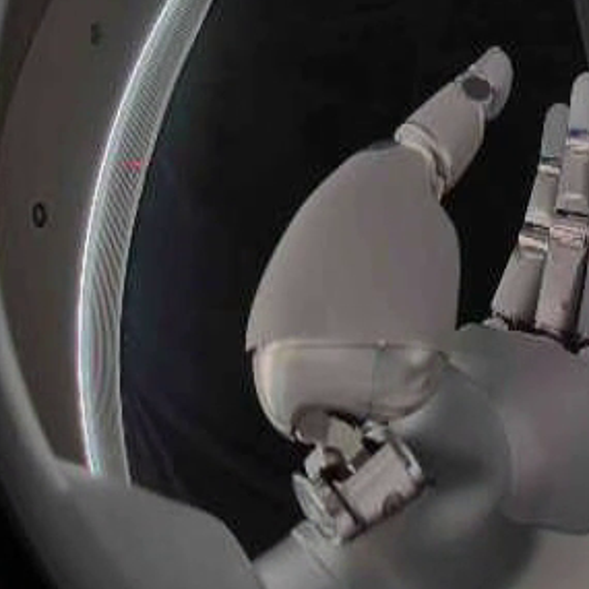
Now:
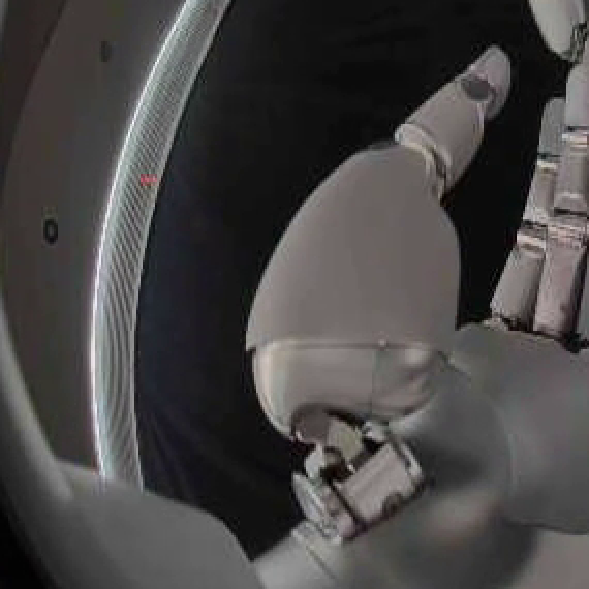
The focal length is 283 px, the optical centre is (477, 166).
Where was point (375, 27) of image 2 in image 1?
[366, 10]
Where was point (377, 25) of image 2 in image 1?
[368, 8]
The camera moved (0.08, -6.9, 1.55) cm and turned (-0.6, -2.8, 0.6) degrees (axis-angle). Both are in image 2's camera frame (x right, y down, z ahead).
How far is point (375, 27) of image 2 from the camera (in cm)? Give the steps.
In image 1: (366, 10)
Lens distortion: too large to triangulate
Depth ≈ 94.8 cm
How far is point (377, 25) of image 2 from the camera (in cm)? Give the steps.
In image 1: (368, 8)
Lens distortion: too large to triangulate
Depth ≈ 95.0 cm
